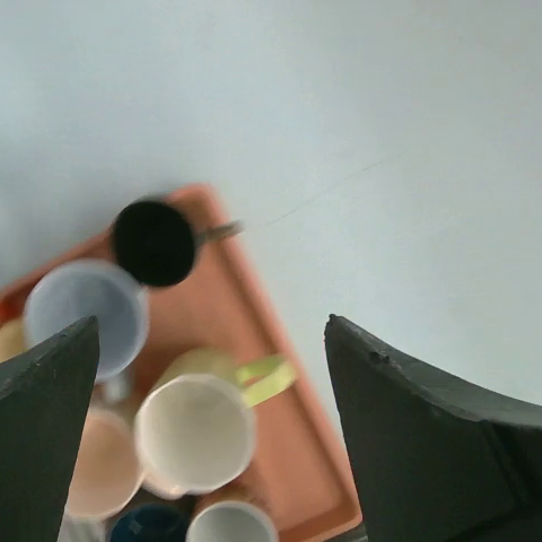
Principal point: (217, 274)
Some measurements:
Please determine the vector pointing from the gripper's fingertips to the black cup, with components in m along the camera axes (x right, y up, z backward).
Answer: [-0.043, 0.041, -0.180]
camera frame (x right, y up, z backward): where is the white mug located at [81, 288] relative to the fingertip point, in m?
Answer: [-0.097, 0.007, -0.174]
